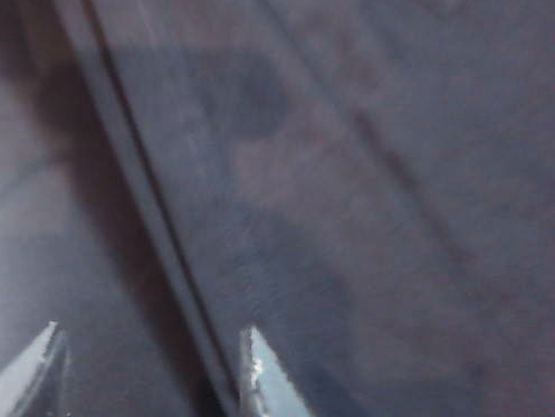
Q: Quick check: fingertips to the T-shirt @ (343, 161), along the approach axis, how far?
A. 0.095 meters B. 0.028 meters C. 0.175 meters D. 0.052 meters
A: A
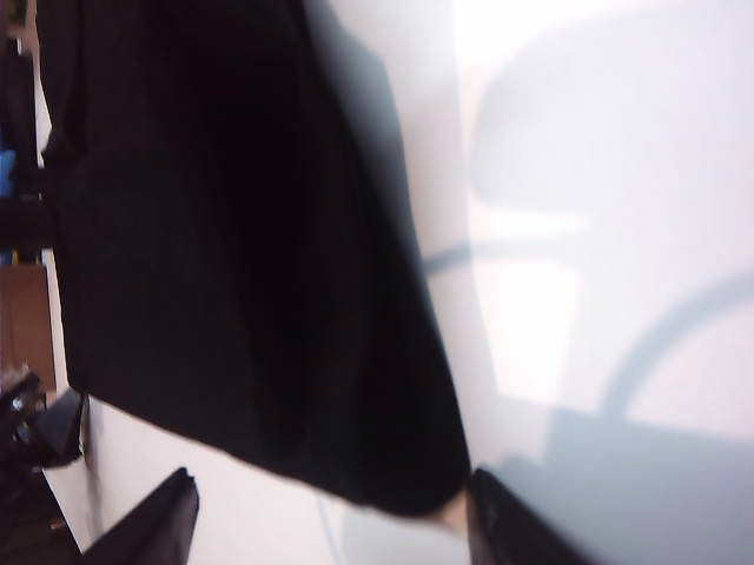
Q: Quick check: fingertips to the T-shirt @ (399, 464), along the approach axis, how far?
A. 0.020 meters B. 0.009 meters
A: A
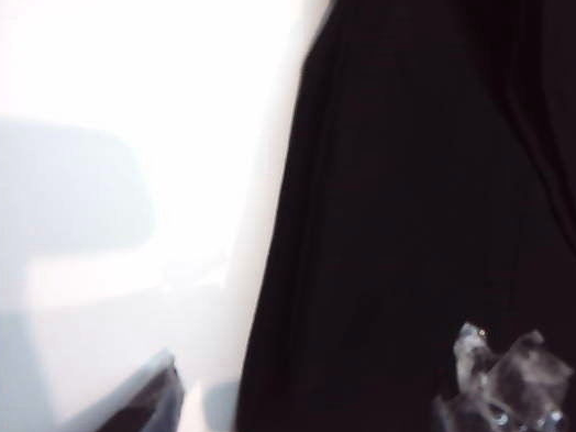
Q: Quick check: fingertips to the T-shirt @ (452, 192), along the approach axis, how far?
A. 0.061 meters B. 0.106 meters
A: B
